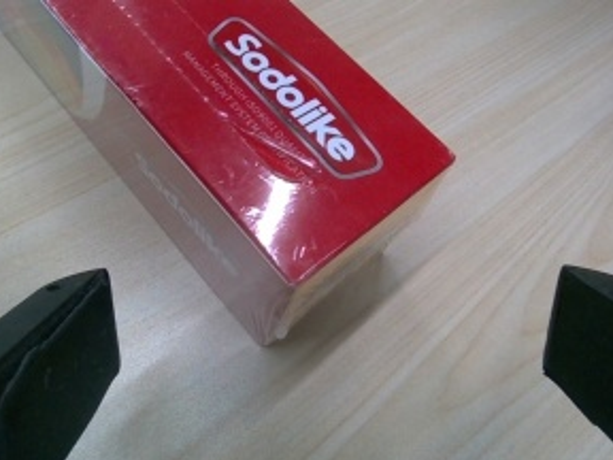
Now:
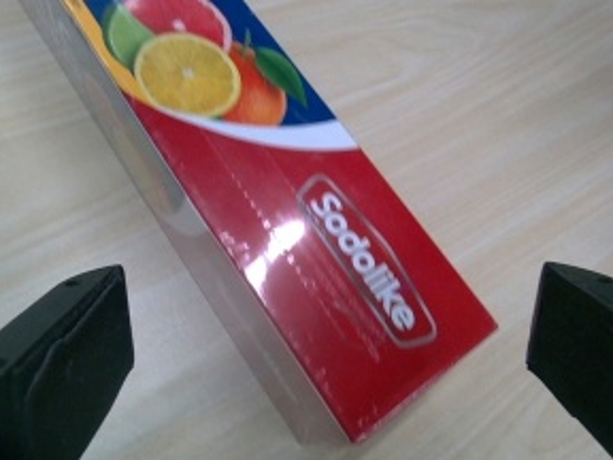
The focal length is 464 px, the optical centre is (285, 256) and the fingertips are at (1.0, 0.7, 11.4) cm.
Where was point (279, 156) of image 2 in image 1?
[188, 3]
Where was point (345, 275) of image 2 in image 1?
[270, 111]
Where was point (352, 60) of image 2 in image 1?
out of view
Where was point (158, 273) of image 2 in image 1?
[87, 183]
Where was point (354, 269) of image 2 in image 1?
[279, 104]
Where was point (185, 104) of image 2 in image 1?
out of view
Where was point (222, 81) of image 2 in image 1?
out of view
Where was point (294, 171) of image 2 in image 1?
[205, 15]
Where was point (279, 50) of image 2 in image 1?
out of view
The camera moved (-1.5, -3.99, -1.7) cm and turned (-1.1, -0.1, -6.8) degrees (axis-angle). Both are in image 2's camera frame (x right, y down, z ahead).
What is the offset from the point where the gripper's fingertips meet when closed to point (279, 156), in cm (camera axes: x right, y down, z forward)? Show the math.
Match in image 1: (188, 3)
Lens distortion: small
With the camera's turn undone = (188, 3) rotated by (1.1, 0.1, 6.8) degrees = (219, -18)
Parallax in y = -18 − 156 = -174 px
Pixels from centre = -18 − 256 = -274 px
Depth = (focal length × move down − pixels from centre × move ahead) ÷ parallax = (464 × (-3.99) − (-274) × (-1.7)) ÷ (-174) = (-1851.36 − 465.8) ÷ (-174) = -2317.16 ÷ (-174) = 13.3 cm
Right of the camera = (x − centre x) × depth ÷ focal length = (279 − 285) × 13.3 ÷ 464 = -0.2 cm
Down from the camera = (y − centre y) × depth ÷ focal length = (156 − 256) × 13.3 ÷ 464 = -2.9 cm
Offset = (right, down, depth) − fingertips = (-0.2, -2.9, 13.3) − (1.0, 0.7, 11.4) = (-1.2, -3.6, 1.9) cm
Is that point where the fingertips would close? no
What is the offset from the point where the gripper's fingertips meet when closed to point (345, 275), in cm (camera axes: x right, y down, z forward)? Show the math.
Match in image 1: (270, 111)
Lens distortion: small
With the camera's turn undone = (270, 111) rotated by (1.1, 0.1, 6.8) degrees = (289, 100)
Parallax in y = 100 − 275 = -175 px
Pixels from centre = 100 − 256 = -156 px
Depth = (focal length × move down − pixels from centre × move ahead) ÷ parallax = (464 × (-3.99) − (-156) × (-1.7)) ÷ (-175) = (-1851.36 − 265.2) ÷ (-175) = -2116.56 ÷ (-175) = 12.1 cm
Right of the camera = (x − centre x) × depth ÷ focal length = (345 − 285) × 12.1 ÷ 464 = 1.6 cm
Down from the camera = (y − centre y) × depth ÷ focal length = (275 − 256) × 12.1 ÷ 464 = 0.5 cm
Offset = (right, down, depth) − fingertips = (1.6, 0.5, 12.1) − (1.0, 0.7, 11.4) = (0.6, -0.2, 0.7) cm
Is that point where the fingertips would close? maybe
